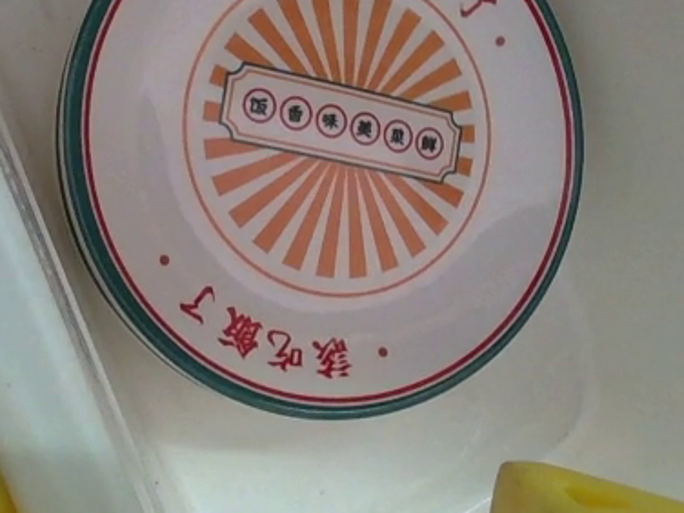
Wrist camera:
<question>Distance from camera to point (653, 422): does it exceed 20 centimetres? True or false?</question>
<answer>True.</answer>
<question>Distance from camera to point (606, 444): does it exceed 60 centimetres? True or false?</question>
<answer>False.</answer>
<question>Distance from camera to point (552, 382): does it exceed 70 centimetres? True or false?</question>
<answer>False.</answer>
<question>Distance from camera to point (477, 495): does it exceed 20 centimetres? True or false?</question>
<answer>True.</answer>
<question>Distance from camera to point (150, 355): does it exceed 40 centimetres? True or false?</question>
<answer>False.</answer>
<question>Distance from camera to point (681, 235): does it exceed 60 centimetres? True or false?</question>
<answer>False.</answer>
